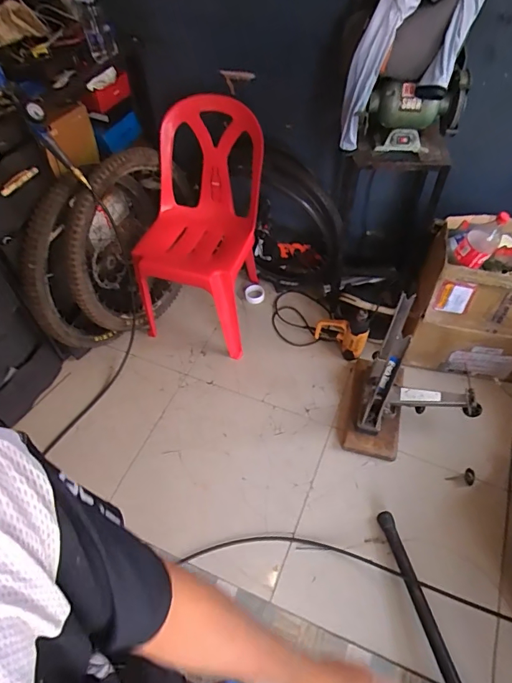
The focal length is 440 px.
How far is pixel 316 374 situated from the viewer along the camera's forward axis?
5.581 feet

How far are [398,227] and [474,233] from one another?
38.2 cm

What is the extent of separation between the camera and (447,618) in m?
1.14

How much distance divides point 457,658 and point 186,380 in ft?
3.87

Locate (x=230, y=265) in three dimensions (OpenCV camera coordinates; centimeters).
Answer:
(-9.0, -26.5, 152.9)

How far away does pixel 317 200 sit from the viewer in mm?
1655

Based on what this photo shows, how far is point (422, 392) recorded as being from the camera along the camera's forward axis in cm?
144.8

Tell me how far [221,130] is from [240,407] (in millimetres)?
971

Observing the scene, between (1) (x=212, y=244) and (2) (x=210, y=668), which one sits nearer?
(2) (x=210, y=668)

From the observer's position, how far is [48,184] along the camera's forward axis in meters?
1.33

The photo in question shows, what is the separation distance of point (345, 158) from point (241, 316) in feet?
2.49

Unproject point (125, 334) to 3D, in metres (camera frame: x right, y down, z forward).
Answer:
(-0.522, -0.026, 1.758)

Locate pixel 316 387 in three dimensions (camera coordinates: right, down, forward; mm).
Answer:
(230, 173, 1662)

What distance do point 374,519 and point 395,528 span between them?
74 mm

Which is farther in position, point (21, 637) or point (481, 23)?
point (481, 23)

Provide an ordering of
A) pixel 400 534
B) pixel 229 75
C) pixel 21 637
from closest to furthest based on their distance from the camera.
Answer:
pixel 21 637 → pixel 400 534 → pixel 229 75

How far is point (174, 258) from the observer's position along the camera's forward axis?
5.198ft

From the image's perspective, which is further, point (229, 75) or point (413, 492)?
point (229, 75)

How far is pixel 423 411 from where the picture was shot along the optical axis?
4.860ft

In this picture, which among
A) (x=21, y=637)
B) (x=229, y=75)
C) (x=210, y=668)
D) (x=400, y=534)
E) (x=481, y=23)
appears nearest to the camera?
(x=21, y=637)

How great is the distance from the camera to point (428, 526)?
53.84 inches

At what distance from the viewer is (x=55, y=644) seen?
0.900 ft

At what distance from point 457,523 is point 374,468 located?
0.29m
